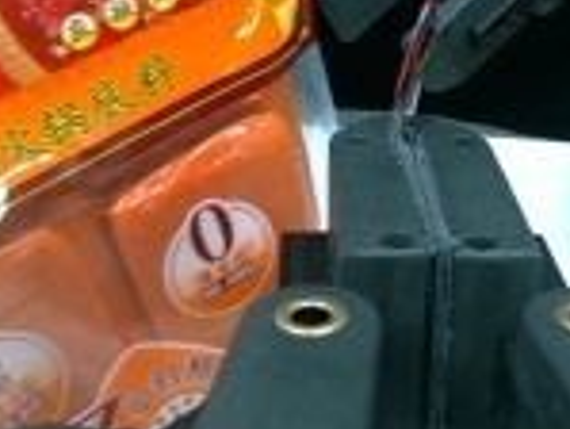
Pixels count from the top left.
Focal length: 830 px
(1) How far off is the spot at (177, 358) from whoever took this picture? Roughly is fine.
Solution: Maybe 24 cm.
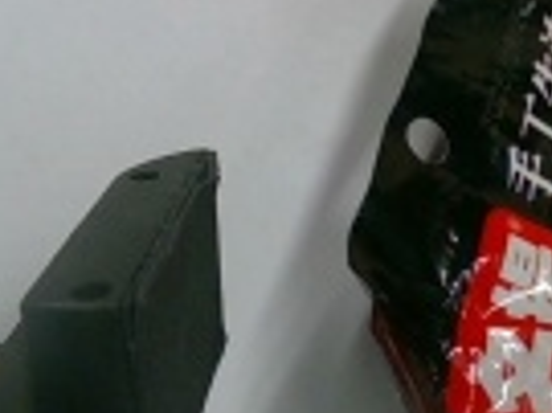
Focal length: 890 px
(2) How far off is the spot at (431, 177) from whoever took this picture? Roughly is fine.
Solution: Maybe 14 cm.
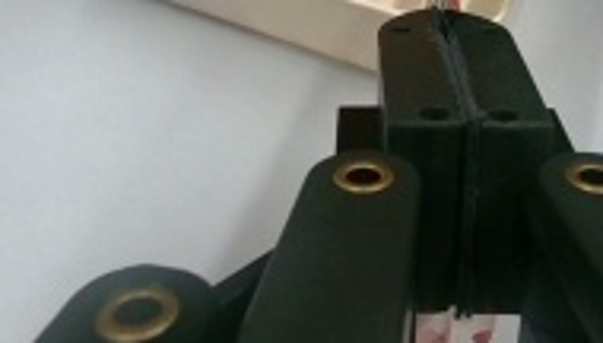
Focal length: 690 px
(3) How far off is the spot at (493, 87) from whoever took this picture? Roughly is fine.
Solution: Maybe 9 cm.
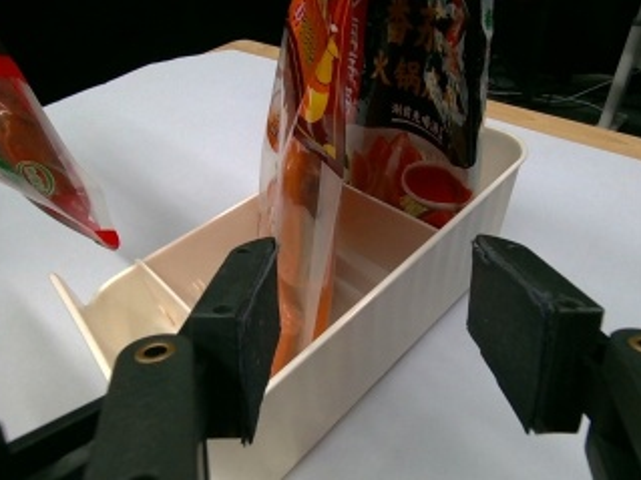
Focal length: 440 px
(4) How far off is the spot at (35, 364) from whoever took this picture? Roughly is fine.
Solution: Maybe 28 cm.
